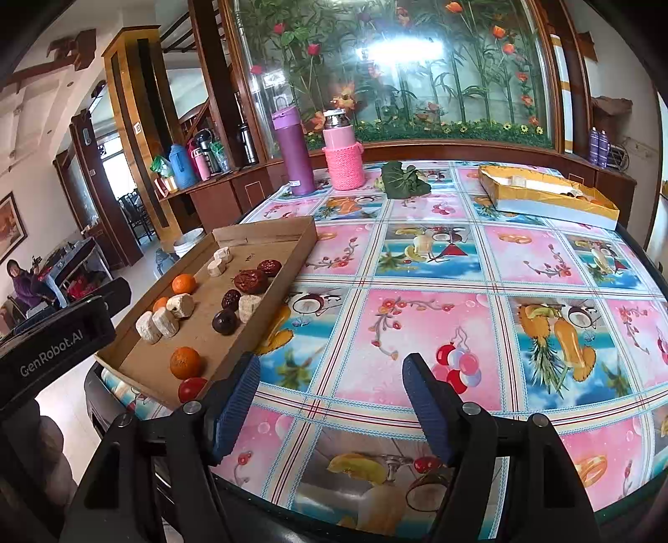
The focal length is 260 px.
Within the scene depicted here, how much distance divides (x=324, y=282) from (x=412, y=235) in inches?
5.59

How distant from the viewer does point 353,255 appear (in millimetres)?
324

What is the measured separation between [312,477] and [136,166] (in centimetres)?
256.5

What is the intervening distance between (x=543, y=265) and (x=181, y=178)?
6.607 ft

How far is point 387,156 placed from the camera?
121.2cm

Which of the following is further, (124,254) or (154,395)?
(124,254)

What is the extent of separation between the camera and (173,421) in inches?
2.49

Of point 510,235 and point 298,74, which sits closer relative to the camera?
point 510,235

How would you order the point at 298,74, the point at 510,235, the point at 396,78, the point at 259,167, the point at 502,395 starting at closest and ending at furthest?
the point at 502,395, the point at 510,235, the point at 396,78, the point at 298,74, the point at 259,167

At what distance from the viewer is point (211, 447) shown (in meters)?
0.06

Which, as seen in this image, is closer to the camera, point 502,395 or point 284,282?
point 502,395

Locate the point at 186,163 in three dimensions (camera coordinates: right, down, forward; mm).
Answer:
(-1035, -895, 1477)

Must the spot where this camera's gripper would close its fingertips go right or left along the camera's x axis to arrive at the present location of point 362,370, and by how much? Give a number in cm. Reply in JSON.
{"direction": "right", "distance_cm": 2.3}

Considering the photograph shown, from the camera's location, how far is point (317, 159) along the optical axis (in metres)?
1.33

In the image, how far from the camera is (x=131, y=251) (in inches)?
112.50

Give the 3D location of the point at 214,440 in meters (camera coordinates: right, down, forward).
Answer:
(-0.035, 0.046, 0.062)

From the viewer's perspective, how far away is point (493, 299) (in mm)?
212

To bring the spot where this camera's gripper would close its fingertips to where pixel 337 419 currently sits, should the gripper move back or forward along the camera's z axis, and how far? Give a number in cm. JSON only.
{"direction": "forward", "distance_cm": 3.1}

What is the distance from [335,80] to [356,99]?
0.17 meters

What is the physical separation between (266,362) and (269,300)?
0.192 feet

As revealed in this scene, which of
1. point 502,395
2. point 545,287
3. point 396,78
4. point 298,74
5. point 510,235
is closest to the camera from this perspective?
point 502,395

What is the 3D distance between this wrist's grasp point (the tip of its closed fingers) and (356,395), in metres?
0.06

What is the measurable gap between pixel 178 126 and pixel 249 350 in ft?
7.96

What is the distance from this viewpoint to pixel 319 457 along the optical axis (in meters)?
0.14

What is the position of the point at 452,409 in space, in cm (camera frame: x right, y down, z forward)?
(4.1, 4.1, 7.2)

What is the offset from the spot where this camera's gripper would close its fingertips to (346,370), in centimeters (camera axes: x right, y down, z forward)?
(1.2, 2.7, 6.4)

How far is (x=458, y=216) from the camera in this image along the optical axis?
349 mm
